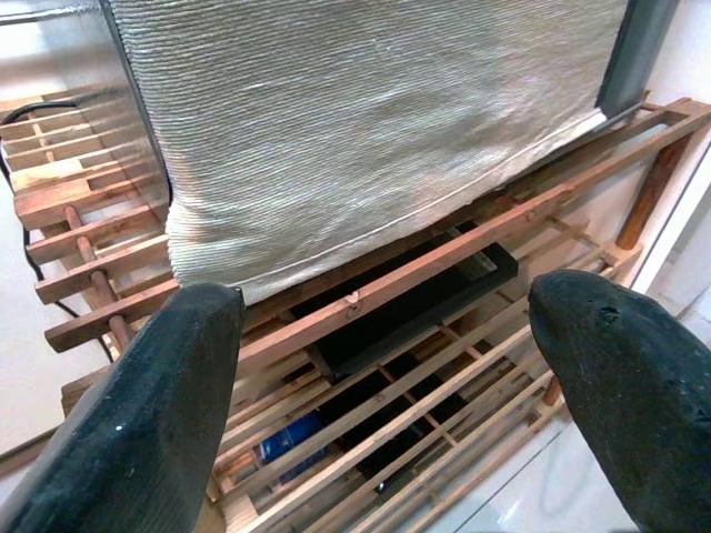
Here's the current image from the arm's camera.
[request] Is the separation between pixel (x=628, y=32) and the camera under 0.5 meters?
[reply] yes
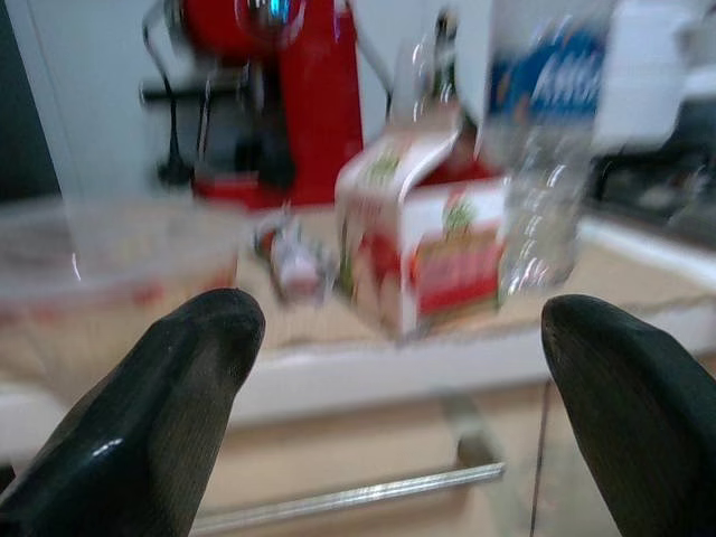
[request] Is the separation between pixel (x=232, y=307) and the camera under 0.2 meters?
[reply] yes
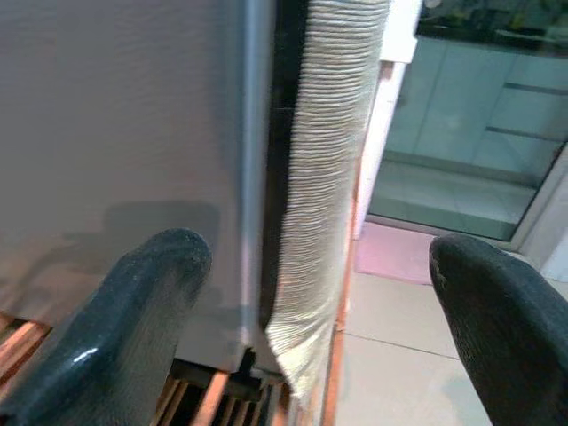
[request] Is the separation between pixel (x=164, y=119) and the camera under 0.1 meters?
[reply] no
